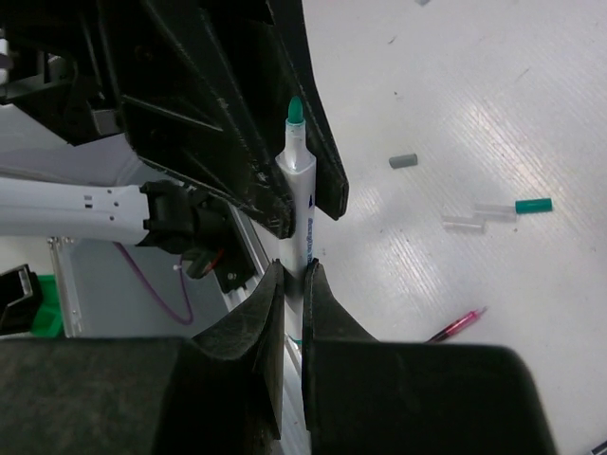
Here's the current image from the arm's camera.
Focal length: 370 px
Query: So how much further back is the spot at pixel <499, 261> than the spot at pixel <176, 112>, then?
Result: ~25.1 cm
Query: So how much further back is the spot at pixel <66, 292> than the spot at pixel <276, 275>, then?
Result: ~74.3 cm
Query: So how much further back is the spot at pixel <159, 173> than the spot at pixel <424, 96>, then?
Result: ~27.5 cm
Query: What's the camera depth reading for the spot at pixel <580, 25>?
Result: ~35.4 cm
